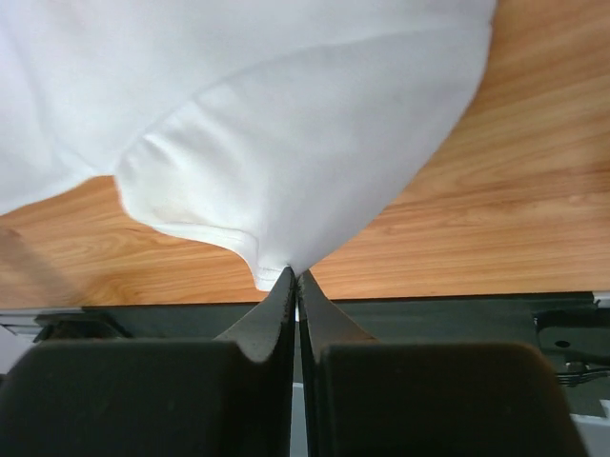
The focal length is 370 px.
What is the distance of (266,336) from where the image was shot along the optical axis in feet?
0.265

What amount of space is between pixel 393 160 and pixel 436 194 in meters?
0.026

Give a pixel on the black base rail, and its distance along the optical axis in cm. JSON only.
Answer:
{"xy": [457, 318], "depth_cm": 21.2}

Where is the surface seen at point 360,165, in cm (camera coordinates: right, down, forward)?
(2.5, -2.6, 15.7)

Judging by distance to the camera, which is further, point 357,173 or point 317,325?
point 357,173

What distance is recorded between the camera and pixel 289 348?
7.2cm

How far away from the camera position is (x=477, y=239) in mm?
169

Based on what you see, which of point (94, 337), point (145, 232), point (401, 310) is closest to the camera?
point (401, 310)

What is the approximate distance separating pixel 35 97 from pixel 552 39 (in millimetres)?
237

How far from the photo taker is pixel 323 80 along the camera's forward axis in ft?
0.449

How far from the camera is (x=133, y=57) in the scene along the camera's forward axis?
0.159 meters

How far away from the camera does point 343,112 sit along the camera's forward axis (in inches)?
5.63

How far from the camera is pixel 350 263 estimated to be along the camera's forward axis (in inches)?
8.33

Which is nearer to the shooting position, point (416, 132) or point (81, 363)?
point (81, 363)

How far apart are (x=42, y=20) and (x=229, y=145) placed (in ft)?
0.318

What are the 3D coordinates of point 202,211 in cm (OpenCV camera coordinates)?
(-5.5, -0.8, 20.5)

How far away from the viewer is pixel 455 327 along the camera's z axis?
21.8 centimetres
